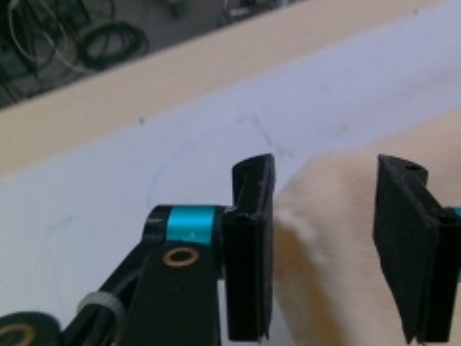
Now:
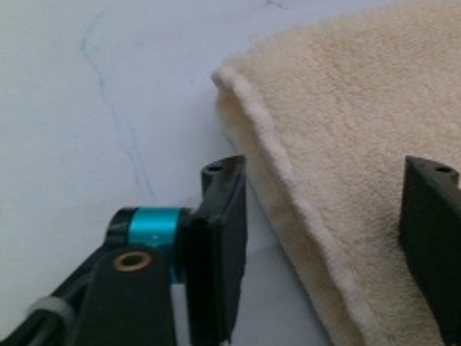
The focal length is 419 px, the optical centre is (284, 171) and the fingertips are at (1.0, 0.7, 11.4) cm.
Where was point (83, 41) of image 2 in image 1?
[148, 197]
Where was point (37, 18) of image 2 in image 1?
[114, 179]
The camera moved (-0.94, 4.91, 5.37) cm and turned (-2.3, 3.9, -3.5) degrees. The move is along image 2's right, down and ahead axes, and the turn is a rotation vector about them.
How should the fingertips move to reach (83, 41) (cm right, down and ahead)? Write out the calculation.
Same point in image 1: (148, 197)
Lens distortion: small
Without the rotation = (148, 197) rotated by (2.3, -3.9, 3.5) degrees = (115, 171)
Disparity in y = 171 − 41 = 130 px
Pixels from centre = 171 − 171 = 0 px
Depth = (focal length × move down − pixels from centre × move ahead) / disparity = (419 × 4.91 − 0 × 5.37) / 130 = (2057.29 − 0) / 130 = 2057.29 / 130 = 15.8 cm
Right of the camera = (x − centre x) × depth / focal length = (83 − 284) × 15.8 / 419 = -7.6 cm
Down from the camera = (y − centre y) × depth / focal length = (41 − 171) × 15.8 / 419 = -4.9 cm
Offset = (right, down, depth) − fingertips = (-7.6, -4.9, 15.8) − (1.0, 0.7, 11.4) = (-8.6, -5.6, 4.4) cm
Would closing now pinch that exact spot? no
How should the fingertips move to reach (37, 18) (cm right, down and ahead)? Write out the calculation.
Same point in image 1: (114, 179)
Lens distortion: small
Without the rotation = (114, 179) rotated by (2.3, -3.9, 3.5) degrees = (80, 151)
Disparity in y = 151 − 18 = 133 px
Pixels from centre = 151 − 171 = -20 px
Depth = (focal length × move down − pixels from centre × move ahead) / disparity = (419 × 4.91 − (-20) × 5.37) / 133 = (2057.29 − (-107.4)) / 133 = 2164.69 / 133 = 16.3 cm
Right of the camera = (x − centre x) × depth / focal length = (37 − 284) × 16.3 / 419 = -9.6 cm
Down from the camera = (y − centre y) × depth / focal length = (18 − 171) × 16.3 / 419 = -6.0 cm
Offset = (right, down, depth) − fingertips = (-9.6, -6.0, 16.3) − (1.0, 0.7, 11.4) = (-10.6, -6.7, 4.9) cm
Would closing now pinch that exact spot? no
